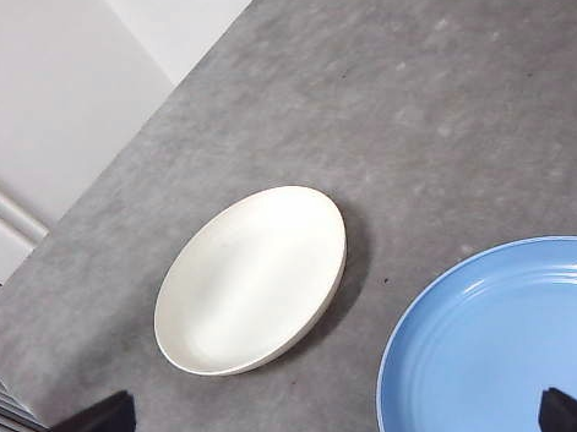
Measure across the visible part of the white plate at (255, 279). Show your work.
Real size ≈ 19.6 cm
Edge pixels: (171, 362), (332, 202)
Size in pixels = √((332 - 171)² + (362 - 202)²) = 227 px
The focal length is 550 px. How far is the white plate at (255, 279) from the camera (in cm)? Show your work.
Depth = focal length · real size / size in pixels = 550 · 19.6 / 227 = 47.5 cm
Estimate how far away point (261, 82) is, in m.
0.735
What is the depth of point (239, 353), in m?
0.470
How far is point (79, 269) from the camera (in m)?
0.677
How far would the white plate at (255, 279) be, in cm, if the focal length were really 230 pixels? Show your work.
Depth = focal length · real size / size in pixels = 230 · 19.6 / 227 = 19.9 cm
